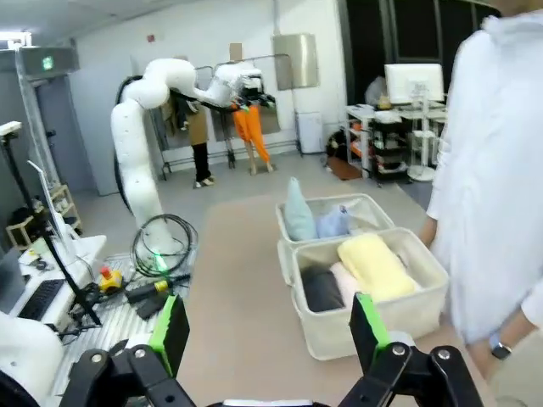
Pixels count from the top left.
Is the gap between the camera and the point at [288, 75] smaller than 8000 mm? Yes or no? Yes.
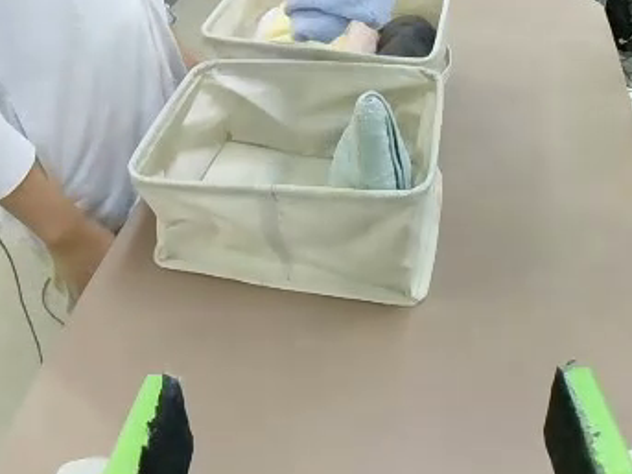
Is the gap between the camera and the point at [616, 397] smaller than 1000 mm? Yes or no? Yes.
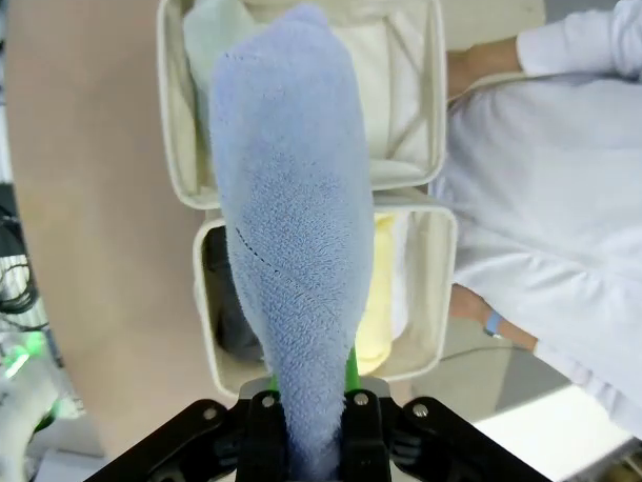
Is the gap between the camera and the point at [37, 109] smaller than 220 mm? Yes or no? No.
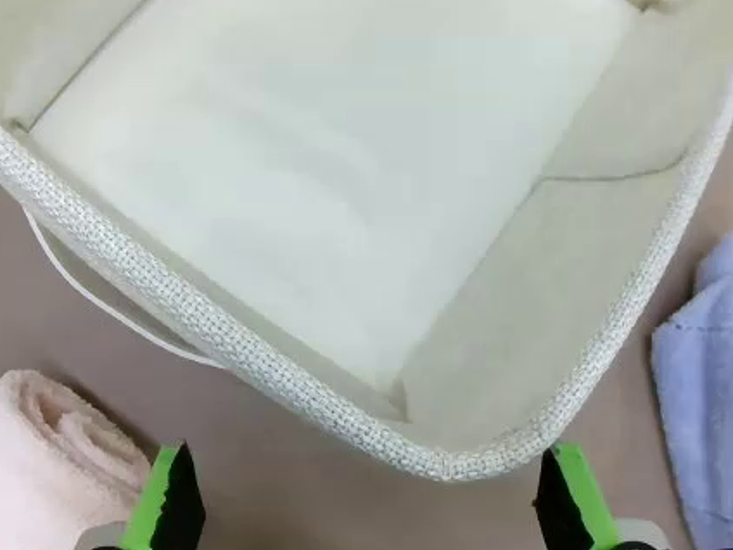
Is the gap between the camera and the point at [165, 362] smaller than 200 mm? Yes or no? No.
